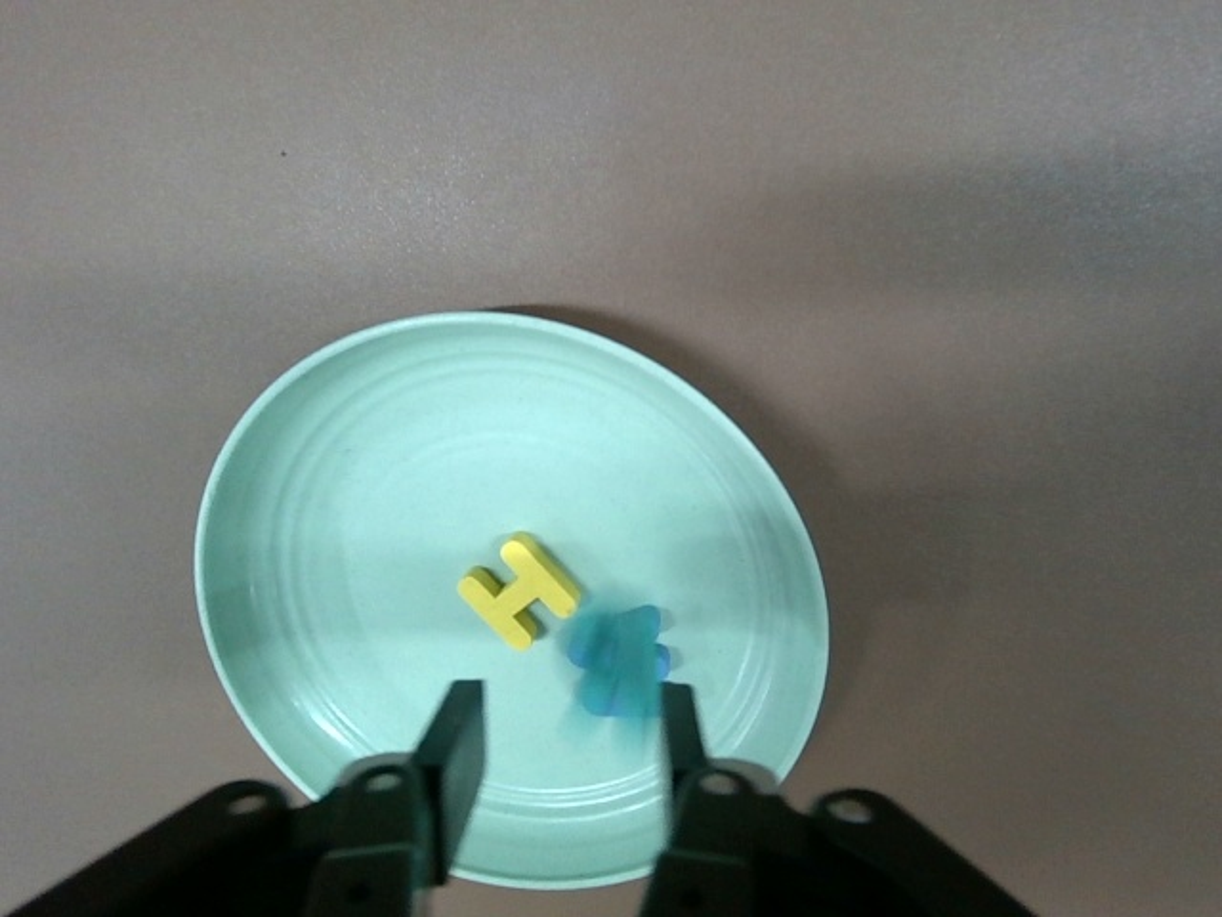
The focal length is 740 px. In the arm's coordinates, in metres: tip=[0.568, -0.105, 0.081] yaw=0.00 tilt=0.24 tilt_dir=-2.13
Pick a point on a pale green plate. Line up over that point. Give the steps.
Pale green plate: pixel (306, 495)
Going straight down, the gripper lands at: (616, 586)
Gap right in the picture ~ -0.103 m
Gap up in the picture ~ 0.030 m
Picture right, in the arm's axes = (cos(yaw), sin(yaw)) = (cos(0.00), sin(0.00)) = (1.000, 0.000)
Picture up, in the arm's axes = (-sin(yaw), cos(yaw)) = (0.000, 1.000)
Move = gap right * picture right + gap up * picture up = -0.103 * (1.000, 0.000) + 0.030 * (0.000, 1.000) = (-0.103, 0.030) m
Target = tip + move = (0.568, -0.105) + (-0.103, 0.030) = (0.465, -0.075) m
Length of the move = sqrt((-0.103)**2 + 0.030**2) = 0.107 m
Already lined up (within 0.02 m)? 0.107 >= 0.02, so no
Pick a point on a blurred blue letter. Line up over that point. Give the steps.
Blurred blue letter: pixel (623, 658)
Going straight down, the gripper lands at: (616, 586)
Gap right in the picture ~ 0.002 m
Gap up in the picture ~ -0.023 m
Picture right, in the arm's axes = (cos(yaw), sin(yaw)) = (cos(0.00), sin(0.00)) = (1.000, 0.000)
Picture up, in the arm's axes = (-sin(yaw), cos(yaw)) = (0.000, 1.000)
Move = gap right * picture right + gap up * picture up = 0.002 * (1.000, 0.000) + (-0.023) * (0.000, 1.000) = (0.002, -0.023) m
Target = tip + move = (0.568, -0.105) + (0.002, -0.023) = (0.570, -0.128) m
Length of the move = sqrt(0.002**2 + (-0.023)**2) = 0.023 m
Already lined up (within 0.02 m)? 0.023 >= 0.02, so no
